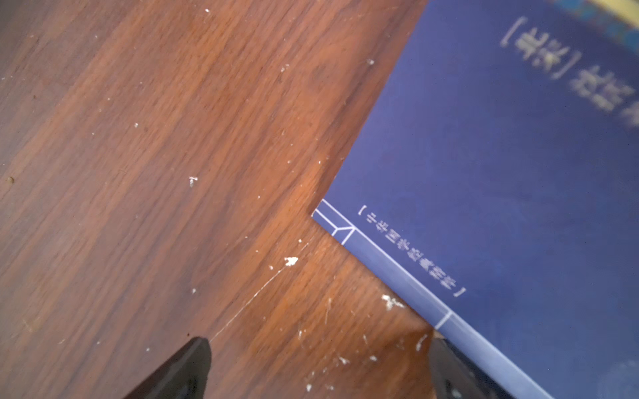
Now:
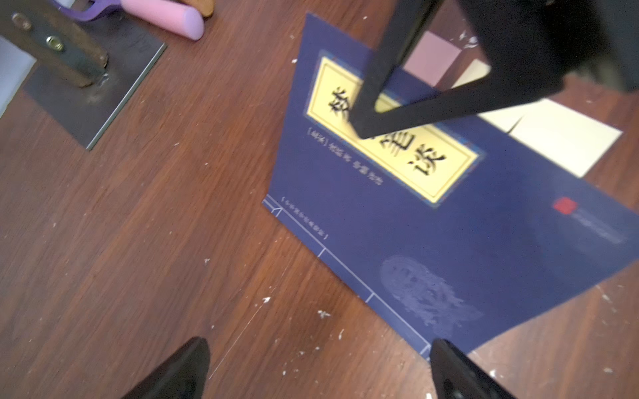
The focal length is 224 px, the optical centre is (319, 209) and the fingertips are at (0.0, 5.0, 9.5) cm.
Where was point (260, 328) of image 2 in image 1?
[275, 306]
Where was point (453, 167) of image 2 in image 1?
out of view
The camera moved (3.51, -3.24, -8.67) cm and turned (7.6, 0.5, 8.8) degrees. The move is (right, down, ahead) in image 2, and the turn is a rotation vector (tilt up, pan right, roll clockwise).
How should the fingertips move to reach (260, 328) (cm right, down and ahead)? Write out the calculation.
In image 1: (275, 306)
Lens distortion: small
Corrected for the turn = (275, 306) rotated by (-7.6, -0.5, -8.8) degrees = (289, 350)
Shift in x = 289 − 260 = 29 px
Pixels from centre = 289 − 319 = -30 px
Depth = (focal length × move right − pixels from centre × move ahead) ÷ shift = (224 × 3.51 − (-30) × (-8.67)) ÷ 29 = (786.24 − 260.1) ÷ 29 = 526.14 ÷ 29 = 18.1 cm
Right of the camera ≈ -4.7 cm
Down from the camera ≈ 8.9 cm
From the fingertips = (right, down, depth) − fingertips = (-4.7, 8.9, 18.1) − (0.0, 5.0, 9.5) = (-4.7, 3.9, 8.6) cm
Between the fingers? no
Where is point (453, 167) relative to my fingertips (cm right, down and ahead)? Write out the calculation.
In image 1: out of view, so can't triangulate
Depth by eye ≈ 11.2 cm
Right of the camera = (x − centre x) × depth ÷ focal length = (453 − 319) × 11.2 ÷ 224 = 6.7 cm
Down from the camera = (y − centre y) × depth ÷ focal length = (167 − 209) × 11.2 ÷ 224 = -2.1 cm
From the fingertips = (right, down, depth) − fingertips = (6.7, -2.1, 11.2) − (0.0, 5.0, 9.5) = (6.7, -7.1, 1.7) cm
Between the fingers? no
